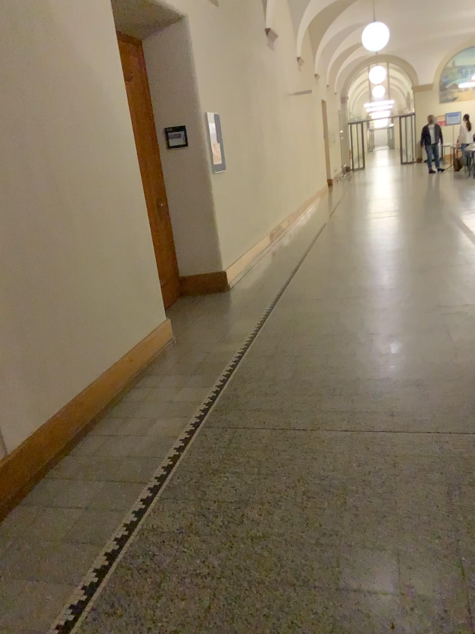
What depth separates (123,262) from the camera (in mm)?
3555

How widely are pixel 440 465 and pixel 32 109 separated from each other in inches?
101

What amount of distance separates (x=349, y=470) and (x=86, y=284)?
180 cm

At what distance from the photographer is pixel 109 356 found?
3.30 m

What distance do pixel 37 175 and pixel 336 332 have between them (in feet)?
7.78

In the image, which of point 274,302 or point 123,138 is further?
point 274,302

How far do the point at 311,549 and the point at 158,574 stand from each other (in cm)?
55

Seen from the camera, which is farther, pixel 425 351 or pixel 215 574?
pixel 425 351

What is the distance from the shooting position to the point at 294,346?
380 cm

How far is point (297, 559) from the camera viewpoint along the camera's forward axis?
183 centimetres

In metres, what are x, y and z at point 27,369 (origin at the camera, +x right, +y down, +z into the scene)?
(-1.01, 0.29, 2.54)

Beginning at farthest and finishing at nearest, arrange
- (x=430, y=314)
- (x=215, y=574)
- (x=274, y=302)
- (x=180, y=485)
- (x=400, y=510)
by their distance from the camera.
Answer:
1. (x=274, y=302)
2. (x=430, y=314)
3. (x=180, y=485)
4. (x=400, y=510)
5. (x=215, y=574)

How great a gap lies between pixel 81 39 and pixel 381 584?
126 inches

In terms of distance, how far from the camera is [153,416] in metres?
3.03

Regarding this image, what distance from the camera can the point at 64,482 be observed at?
247cm

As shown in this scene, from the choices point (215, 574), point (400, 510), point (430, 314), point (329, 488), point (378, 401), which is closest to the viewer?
point (215, 574)

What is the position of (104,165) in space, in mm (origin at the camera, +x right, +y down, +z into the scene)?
(-839, -912, 3320)

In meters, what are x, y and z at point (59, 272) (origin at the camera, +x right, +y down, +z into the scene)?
(-0.95, -0.20, 2.82)

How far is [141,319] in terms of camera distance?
375 centimetres

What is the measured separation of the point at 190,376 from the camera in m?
3.52

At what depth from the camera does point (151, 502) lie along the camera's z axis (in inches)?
88.7

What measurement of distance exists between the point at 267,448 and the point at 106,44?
2700mm

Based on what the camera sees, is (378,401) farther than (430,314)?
No
